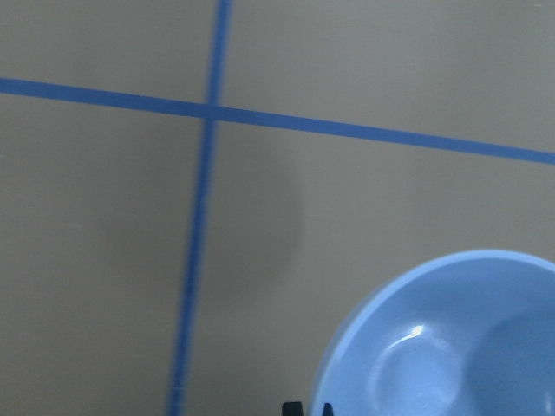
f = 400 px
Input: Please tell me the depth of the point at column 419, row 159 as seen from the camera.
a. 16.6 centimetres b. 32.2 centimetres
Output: b
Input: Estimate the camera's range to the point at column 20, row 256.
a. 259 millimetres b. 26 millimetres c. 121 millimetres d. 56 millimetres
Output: a
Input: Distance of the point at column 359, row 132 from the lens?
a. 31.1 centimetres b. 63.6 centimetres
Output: a
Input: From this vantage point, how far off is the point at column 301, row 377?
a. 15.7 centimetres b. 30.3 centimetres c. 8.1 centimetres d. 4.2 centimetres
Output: b
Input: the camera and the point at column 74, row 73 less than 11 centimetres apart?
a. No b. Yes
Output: a
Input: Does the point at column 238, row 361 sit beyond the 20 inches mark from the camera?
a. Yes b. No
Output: b
